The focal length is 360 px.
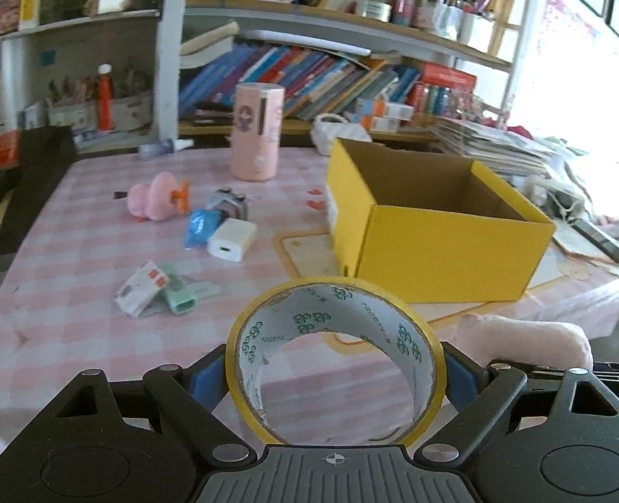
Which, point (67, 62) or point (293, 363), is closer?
point (293, 363)

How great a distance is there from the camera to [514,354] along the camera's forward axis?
186mm

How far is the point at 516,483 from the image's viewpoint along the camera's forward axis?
0.143ft

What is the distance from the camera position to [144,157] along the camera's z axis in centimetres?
66.3

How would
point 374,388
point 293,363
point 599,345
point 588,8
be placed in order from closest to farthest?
point 293,363
point 374,388
point 599,345
point 588,8

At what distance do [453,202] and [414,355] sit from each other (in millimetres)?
525

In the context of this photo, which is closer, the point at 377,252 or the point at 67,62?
the point at 377,252

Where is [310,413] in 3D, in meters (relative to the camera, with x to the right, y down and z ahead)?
(-0.001, 0.161, 0.332)

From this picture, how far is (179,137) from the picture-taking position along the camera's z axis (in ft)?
2.473

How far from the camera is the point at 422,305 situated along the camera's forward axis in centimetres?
39.7

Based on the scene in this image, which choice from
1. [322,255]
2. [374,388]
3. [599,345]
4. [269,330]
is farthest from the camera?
[599,345]

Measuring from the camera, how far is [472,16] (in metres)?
0.731

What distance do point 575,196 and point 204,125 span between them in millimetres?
912

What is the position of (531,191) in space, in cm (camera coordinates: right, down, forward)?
(54.1, -15.2, 74.9)

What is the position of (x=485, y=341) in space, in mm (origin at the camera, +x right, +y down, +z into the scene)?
(111, 57, 203)

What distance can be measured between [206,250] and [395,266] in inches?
9.18

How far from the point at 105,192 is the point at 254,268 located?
1.098 feet

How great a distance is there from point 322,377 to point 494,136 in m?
0.771

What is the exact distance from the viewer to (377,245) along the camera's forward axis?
34.6 centimetres

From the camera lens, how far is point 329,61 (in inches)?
32.25

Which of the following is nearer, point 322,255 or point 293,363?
point 293,363

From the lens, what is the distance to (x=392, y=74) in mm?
891

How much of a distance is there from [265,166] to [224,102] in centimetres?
30.2
